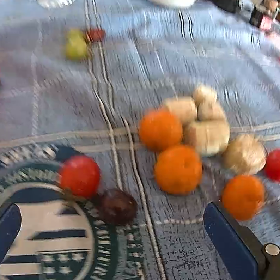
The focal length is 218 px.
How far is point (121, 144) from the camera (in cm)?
18.5
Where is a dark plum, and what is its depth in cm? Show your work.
Pixel: (116, 206)
Opposite edges: (98, 202), (136, 211)
Apparent size = sqrt((136 - 98)^2 + (211 - 202)^2) = 39 px
True size ≈ 2.6 cm
Depth = focal length * true size / apparent size = 218 * 2.6 / 39 = 14.5 cm
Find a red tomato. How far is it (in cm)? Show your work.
Pixel: (80, 176)
Opposite edges: (60, 167), (100, 184)
Apparent size = sqrt((100 - 60)^2 + (184 - 167)^2) = 43 px
True size ≈ 3.0 cm
Depth = focal length * true size / apparent size = 218 * 3.0 / 43 = 15.2 cm
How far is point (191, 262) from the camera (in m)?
0.12
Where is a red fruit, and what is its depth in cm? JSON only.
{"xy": [96, 35], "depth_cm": 26.9}
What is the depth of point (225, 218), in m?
0.09
